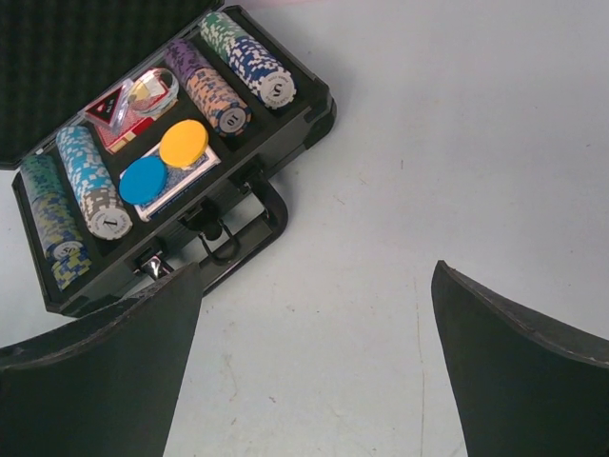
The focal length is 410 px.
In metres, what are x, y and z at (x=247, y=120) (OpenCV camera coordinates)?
(-0.056, -0.108, 0.411)

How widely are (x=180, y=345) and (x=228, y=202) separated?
280mm

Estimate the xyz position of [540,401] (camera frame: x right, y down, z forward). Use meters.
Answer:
(0.045, 0.033, 0.076)

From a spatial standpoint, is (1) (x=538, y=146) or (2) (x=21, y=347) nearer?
(2) (x=21, y=347)

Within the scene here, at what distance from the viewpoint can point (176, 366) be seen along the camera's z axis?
0.126m

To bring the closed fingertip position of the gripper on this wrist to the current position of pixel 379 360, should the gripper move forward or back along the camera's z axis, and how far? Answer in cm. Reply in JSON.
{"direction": "forward", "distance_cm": 16.9}

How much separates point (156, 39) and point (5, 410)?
51.1cm

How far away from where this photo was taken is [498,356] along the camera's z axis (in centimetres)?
9.4

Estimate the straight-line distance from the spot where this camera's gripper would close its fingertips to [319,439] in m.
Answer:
0.215

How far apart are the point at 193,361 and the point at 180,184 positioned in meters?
0.161

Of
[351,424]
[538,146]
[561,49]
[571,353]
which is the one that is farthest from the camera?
[561,49]

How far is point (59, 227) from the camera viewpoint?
1.336ft

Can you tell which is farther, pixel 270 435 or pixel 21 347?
pixel 270 435

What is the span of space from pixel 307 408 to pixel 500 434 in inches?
9.87

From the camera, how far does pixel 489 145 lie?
357 millimetres

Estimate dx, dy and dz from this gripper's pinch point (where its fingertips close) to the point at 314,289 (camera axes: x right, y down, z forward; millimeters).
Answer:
(5, 37, 210)

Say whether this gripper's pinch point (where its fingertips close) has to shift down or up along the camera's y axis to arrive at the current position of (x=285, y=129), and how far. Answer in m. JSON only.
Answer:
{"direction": "up", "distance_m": 0.108}

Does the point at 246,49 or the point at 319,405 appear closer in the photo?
the point at 319,405

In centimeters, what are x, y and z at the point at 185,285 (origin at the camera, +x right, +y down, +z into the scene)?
(-3.8, 1.8, 13.3)

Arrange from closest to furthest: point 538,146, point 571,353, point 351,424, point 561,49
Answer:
point 571,353 < point 351,424 < point 538,146 < point 561,49

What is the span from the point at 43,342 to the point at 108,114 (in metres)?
0.418

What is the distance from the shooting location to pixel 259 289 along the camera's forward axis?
37.7 cm

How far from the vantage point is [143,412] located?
0.333 ft

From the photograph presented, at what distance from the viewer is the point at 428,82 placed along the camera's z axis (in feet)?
1.333

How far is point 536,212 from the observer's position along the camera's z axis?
321 mm

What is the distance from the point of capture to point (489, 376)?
0.324 ft

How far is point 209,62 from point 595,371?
45.7cm
